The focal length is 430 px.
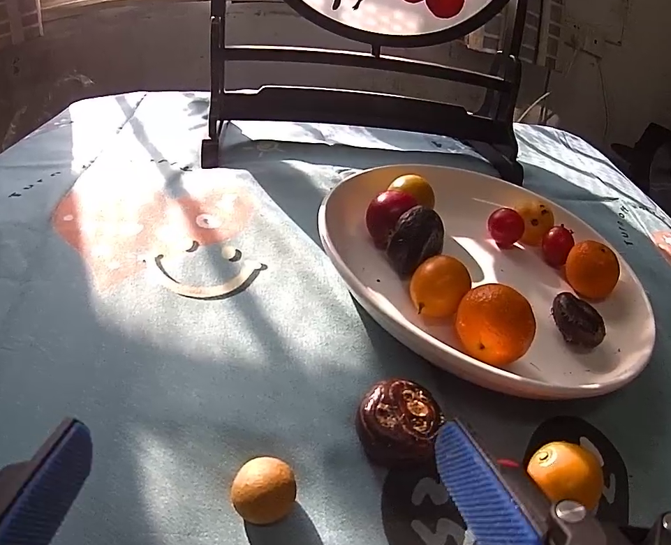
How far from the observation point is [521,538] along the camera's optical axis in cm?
6.8

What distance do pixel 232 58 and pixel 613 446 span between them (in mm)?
472

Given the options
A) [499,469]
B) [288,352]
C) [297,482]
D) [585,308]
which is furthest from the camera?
[585,308]

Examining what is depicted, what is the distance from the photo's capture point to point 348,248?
0.286 metres

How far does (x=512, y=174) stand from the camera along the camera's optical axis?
47.1 centimetres

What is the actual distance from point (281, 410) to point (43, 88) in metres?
1.145

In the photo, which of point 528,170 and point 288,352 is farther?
point 528,170

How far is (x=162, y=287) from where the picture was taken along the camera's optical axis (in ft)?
0.800

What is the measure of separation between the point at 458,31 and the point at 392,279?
0.317m

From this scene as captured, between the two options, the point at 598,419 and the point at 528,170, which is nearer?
the point at 598,419

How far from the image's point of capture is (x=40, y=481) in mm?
68

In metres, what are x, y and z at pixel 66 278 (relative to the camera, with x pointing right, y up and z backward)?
(-0.166, -0.002, -0.230)

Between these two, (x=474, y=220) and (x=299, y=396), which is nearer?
(x=299, y=396)

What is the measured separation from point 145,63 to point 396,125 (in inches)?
30.22

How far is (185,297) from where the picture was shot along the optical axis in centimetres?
24.2

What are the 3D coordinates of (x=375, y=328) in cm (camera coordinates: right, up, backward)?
(2.4, -3.2, -24.7)

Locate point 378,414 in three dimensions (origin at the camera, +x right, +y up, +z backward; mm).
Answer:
(19, -60, -176)

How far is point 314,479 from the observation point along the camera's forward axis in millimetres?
169

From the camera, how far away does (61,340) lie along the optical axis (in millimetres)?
195

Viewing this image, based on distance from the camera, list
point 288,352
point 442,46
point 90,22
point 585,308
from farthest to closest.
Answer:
1. point 442,46
2. point 90,22
3. point 585,308
4. point 288,352

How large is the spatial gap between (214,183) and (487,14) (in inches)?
13.81

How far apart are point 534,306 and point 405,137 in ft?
1.100

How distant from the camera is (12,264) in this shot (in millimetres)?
228
